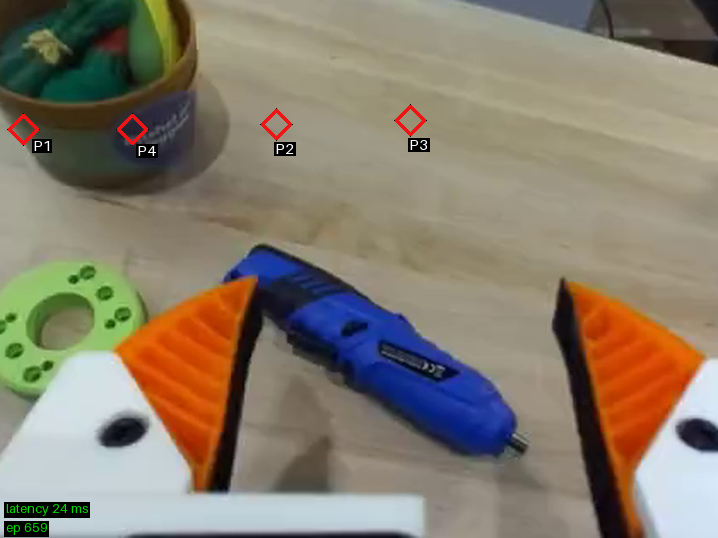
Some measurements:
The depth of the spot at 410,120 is 51.1 centimetres.
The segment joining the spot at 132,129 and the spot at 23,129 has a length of 5.9 centimetres.
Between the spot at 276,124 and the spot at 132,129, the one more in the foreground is the spot at 132,129.
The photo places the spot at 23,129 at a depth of 37.3 centimetres.
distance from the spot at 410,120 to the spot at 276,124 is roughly 11.0 centimetres
